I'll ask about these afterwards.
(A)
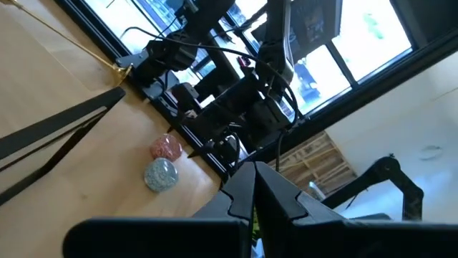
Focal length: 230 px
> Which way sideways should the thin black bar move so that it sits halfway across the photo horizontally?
right
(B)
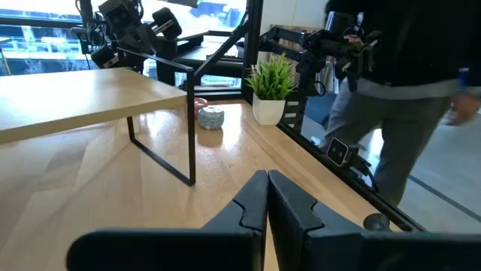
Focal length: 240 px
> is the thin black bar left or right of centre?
right
